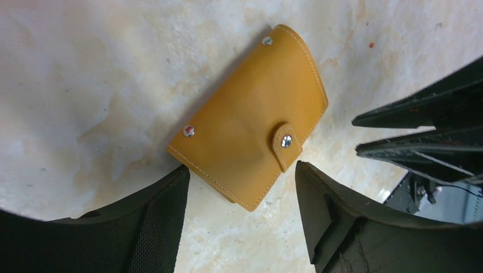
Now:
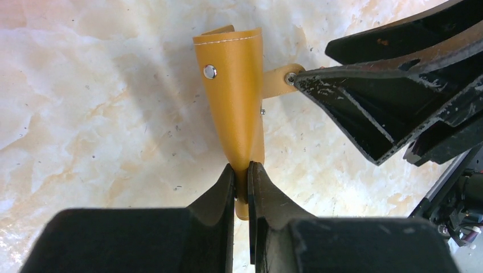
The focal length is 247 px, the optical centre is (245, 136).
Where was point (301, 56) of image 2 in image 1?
[358, 31]
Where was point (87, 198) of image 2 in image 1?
hidden
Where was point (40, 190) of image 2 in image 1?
[121, 178]
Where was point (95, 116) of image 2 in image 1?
[175, 95]
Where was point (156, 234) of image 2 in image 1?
on the gripper
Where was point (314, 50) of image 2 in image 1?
[369, 25]
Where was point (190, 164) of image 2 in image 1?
hidden
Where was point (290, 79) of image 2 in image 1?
moved
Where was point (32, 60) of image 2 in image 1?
[110, 25]
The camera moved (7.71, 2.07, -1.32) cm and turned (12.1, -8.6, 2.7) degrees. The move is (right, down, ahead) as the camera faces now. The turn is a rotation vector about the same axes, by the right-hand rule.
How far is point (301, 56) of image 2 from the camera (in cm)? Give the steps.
Same point in image 1: (358, 31)
Lens distortion: small
Corrected for the turn = (358, 31) rotated by (-12.1, 8.6, -2.7) degrees = (393, 77)
Shift in x = 393 − 301 = 92 px
Pixels from centre = 393 − 245 = 148 px
Depth = (focal length × move right − pixels from centre × move ahead) ÷ shift = (247 × 7.71 − 148 × (-1.32)) ÷ 92 = (1904.37 − (-195.36)) ÷ 92 = 2099.73 ÷ 92 = 22.8 cm
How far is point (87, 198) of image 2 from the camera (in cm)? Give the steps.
Same point in image 1: hidden, so can't triangulate
Depth by eye ≈ 15.6 cm
